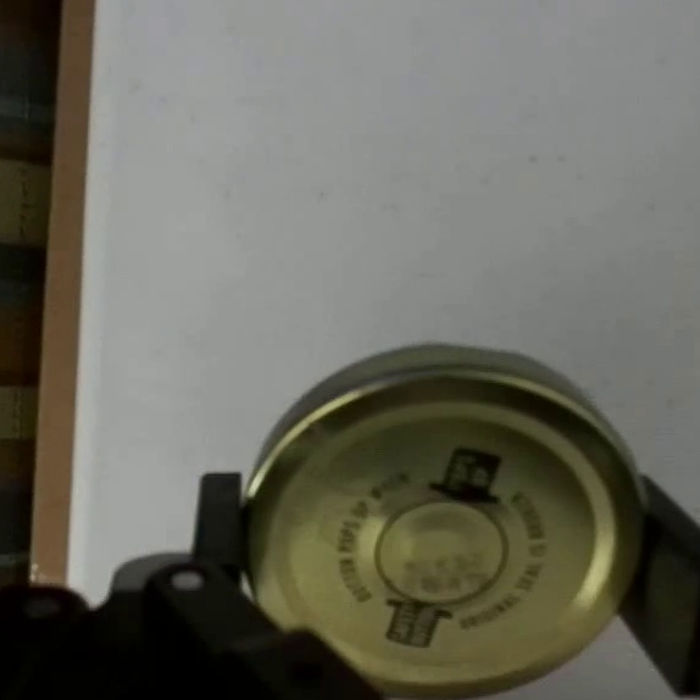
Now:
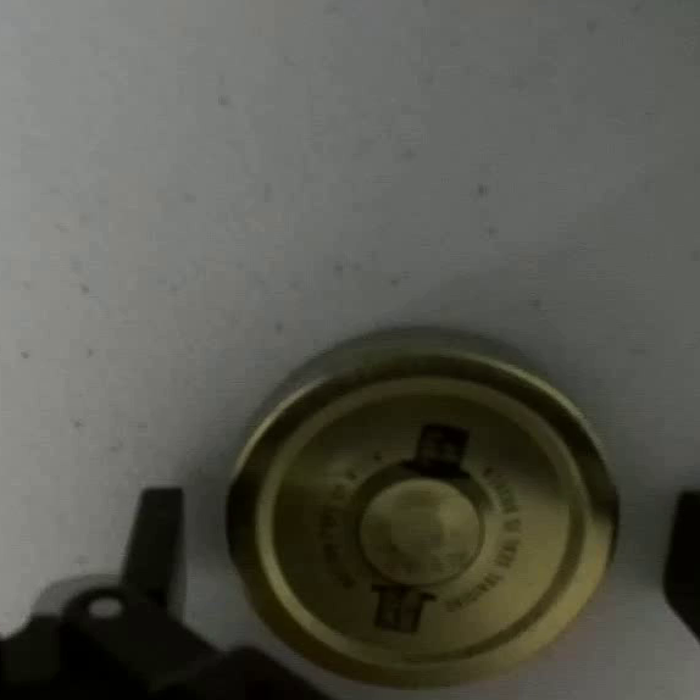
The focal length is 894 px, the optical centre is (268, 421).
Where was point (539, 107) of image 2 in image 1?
out of view
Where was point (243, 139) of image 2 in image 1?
out of view
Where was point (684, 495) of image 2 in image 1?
moved
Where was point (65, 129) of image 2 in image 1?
[598, 327]
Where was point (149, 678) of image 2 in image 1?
on the gripper
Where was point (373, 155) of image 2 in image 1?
out of view
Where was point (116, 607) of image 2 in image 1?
on the gripper
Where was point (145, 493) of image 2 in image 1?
on the gripper
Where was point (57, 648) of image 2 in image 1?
on the gripper
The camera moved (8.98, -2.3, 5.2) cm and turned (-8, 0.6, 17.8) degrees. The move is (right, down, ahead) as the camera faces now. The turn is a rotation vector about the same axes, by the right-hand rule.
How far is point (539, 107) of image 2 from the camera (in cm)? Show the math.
Match in image 1: out of view, so can't triangulate
Depth by eye ≈ 13.6 cm
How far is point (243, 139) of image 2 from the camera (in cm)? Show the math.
Match in image 1: out of view, so can't triangulate
Depth by eye ≈ 14.1 cm
